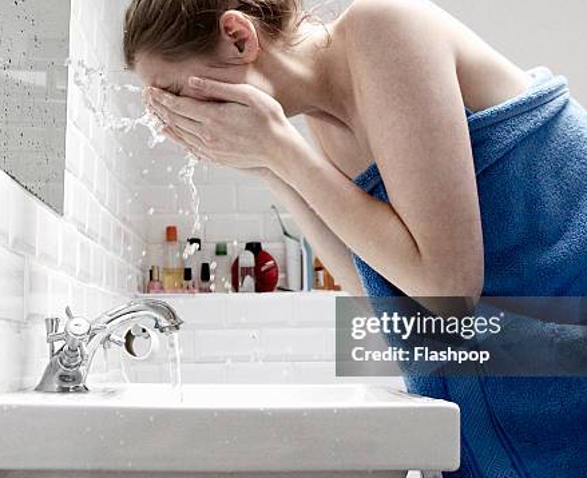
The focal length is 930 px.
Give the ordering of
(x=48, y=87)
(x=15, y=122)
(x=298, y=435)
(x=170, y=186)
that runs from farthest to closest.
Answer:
(x=170, y=186)
(x=48, y=87)
(x=15, y=122)
(x=298, y=435)

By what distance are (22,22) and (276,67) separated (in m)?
0.35

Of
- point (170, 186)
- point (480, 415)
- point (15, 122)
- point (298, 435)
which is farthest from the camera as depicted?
point (170, 186)

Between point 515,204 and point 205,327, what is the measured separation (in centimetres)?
181

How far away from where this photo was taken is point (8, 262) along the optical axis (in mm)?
1106

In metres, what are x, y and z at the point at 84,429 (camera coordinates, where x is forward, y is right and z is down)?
(0.80, -0.18, 0.16)

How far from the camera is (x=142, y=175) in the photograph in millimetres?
2808

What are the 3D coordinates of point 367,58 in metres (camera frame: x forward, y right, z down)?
(1.02, 0.08, -0.20)

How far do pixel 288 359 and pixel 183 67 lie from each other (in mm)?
1656

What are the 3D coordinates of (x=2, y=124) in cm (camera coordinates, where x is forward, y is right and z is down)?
(110, -35, -14)

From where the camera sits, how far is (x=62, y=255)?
1515 millimetres

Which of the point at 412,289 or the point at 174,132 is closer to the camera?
the point at 412,289

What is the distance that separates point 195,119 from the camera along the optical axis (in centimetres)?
115

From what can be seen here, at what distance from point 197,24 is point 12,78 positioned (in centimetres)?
25

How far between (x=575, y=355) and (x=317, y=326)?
5.90 feet

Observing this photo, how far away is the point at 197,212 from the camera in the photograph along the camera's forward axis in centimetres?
289

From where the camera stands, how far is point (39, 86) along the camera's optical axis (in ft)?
4.50

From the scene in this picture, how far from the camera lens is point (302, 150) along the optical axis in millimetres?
1095

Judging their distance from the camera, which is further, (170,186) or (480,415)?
(170,186)

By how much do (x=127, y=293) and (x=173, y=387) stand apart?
1.13 metres

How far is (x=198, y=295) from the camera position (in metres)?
2.71

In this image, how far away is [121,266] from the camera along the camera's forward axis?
2.31m
